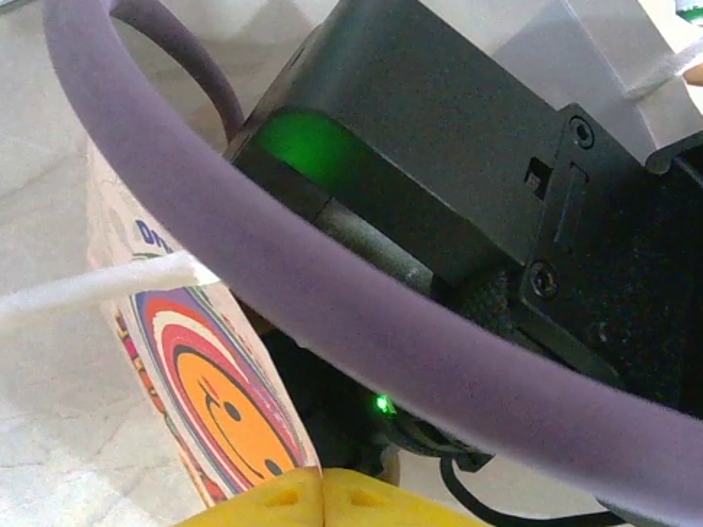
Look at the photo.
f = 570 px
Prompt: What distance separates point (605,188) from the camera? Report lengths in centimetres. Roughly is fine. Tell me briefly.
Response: Point (605,188) appears at a camera distance of 12 centimetres.

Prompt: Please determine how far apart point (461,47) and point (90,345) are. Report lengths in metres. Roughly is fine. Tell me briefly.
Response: The direct distance between point (461,47) and point (90,345) works out to 0.28 metres.

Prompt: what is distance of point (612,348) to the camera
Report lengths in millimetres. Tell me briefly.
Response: The distance between the lens and point (612,348) is 112 millimetres.

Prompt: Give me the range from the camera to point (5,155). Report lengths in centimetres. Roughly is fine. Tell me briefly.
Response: The range from the camera to point (5,155) is 32 centimetres.

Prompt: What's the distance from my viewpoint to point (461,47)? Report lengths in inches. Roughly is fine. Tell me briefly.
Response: Point (461,47) appears at a camera distance of 4 inches.

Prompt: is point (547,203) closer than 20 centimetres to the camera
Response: Yes.

